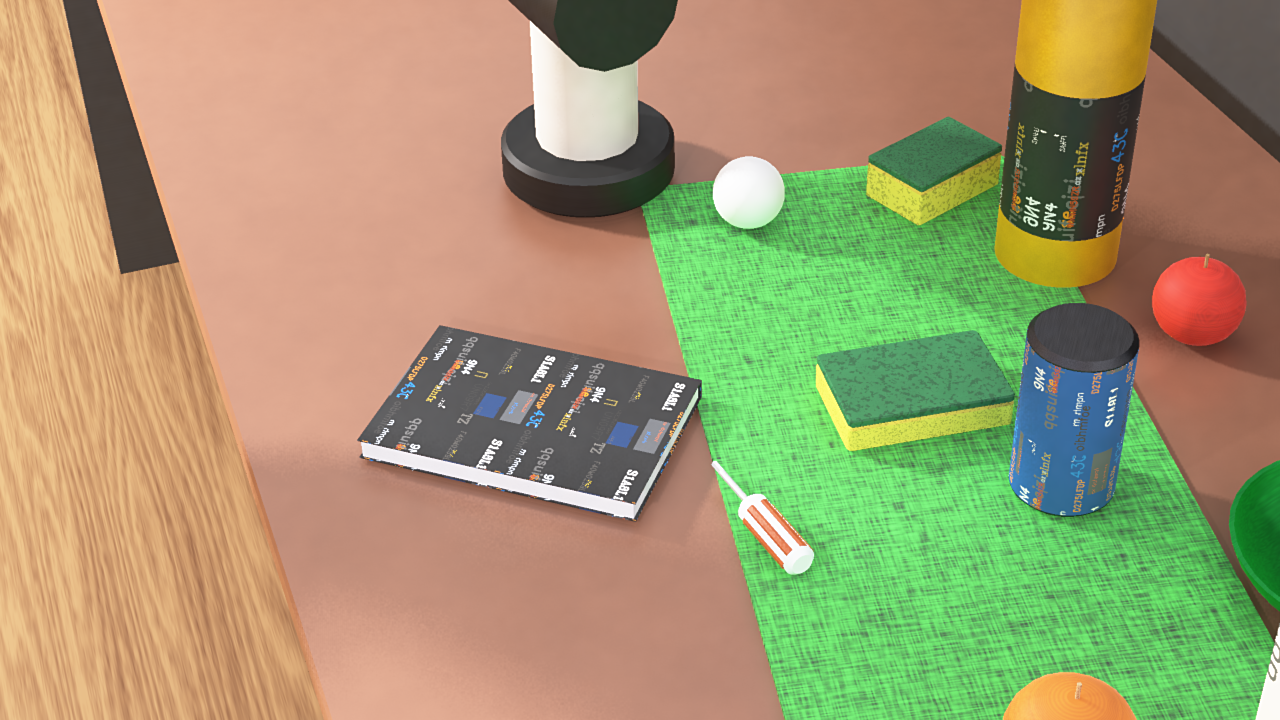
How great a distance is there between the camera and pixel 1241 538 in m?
1.214

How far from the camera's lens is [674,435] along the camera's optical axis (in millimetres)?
1324

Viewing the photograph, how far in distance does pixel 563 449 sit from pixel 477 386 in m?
0.088

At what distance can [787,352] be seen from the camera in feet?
4.597

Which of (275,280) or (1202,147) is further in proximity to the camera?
(1202,147)

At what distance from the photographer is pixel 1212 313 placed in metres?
1.368

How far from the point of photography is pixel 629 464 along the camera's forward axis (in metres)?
1.288

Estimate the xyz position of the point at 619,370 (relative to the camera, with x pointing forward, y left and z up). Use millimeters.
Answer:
(1364, 14, -7)

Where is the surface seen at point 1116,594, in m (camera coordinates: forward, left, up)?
(1.212, -0.282, -0.139)

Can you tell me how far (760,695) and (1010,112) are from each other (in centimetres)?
48.4

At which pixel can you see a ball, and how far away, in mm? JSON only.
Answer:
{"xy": [748, 192], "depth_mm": 1484}

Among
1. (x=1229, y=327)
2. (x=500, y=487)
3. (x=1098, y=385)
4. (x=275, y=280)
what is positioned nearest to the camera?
(x=1098, y=385)

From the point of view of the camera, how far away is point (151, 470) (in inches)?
96.45

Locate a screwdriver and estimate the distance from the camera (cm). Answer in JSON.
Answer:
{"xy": [771, 529], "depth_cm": 123.2}

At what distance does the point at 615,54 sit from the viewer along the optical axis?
1465mm

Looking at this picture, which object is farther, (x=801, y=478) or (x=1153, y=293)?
(x=1153, y=293)

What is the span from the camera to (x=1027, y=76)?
1.377 m

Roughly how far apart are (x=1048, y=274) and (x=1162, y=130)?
0.809ft

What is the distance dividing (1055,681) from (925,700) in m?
0.099
